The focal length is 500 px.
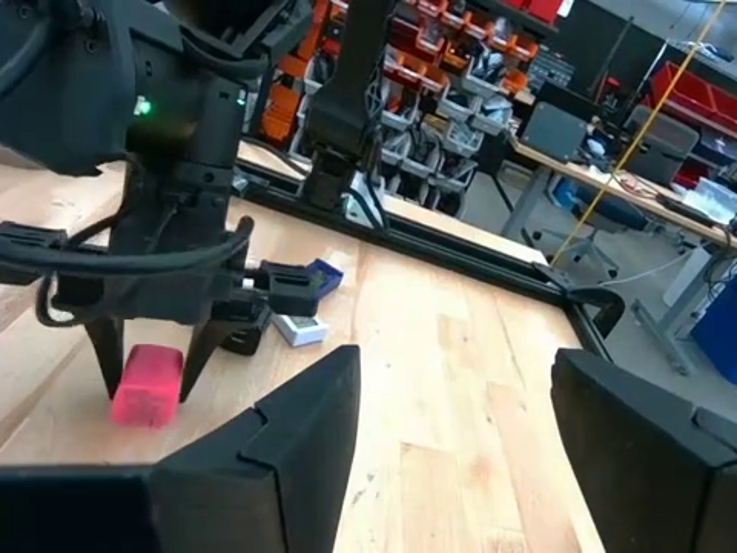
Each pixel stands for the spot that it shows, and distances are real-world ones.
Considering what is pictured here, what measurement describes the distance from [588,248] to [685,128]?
38.49 inches

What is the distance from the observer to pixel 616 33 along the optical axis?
165.55 inches

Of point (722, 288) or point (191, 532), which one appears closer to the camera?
point (191, 532)

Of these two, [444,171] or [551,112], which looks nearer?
[551,112]

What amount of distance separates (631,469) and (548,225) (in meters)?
3.838

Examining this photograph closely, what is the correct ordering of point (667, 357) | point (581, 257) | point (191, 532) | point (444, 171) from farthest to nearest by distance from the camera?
point (581, 257) > point (667, 357) > point (444, 171) > point (191, 532)

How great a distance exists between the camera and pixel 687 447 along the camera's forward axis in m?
0.059

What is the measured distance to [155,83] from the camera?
21.4cm

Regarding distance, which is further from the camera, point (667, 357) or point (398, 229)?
point (667, 357)

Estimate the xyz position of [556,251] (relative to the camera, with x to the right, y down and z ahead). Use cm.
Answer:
(131.6, -17.8, 337.7)

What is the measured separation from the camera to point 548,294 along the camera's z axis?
2.216 feet

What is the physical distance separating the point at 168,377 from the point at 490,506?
0.241 metres

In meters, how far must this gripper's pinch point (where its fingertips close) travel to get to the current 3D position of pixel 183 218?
0.197

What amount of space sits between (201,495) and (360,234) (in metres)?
0.600

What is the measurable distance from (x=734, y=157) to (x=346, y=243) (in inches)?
184.16

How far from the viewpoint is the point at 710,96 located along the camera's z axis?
3.945 metres

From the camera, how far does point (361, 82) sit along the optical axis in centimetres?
52.7

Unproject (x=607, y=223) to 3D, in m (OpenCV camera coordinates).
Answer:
(1.513, -0.336, 3.032)

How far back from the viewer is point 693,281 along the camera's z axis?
2.802m

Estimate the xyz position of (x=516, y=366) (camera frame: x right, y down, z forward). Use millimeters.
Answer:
(160, 96, 522)

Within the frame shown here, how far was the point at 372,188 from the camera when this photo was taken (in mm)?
656

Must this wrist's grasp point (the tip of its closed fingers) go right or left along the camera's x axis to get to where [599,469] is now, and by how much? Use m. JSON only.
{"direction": "right", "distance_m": 0.020}

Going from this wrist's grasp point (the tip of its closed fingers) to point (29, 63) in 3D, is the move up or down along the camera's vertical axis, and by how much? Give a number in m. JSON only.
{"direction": "up", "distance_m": 0.093}

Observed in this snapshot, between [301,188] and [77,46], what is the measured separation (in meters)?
0.452

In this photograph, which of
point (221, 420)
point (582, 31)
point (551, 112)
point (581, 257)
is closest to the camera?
point (221, 420)

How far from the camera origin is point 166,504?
39mm

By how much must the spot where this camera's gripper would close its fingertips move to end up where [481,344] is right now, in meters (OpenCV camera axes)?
(0.104, 0.055, 0.425)
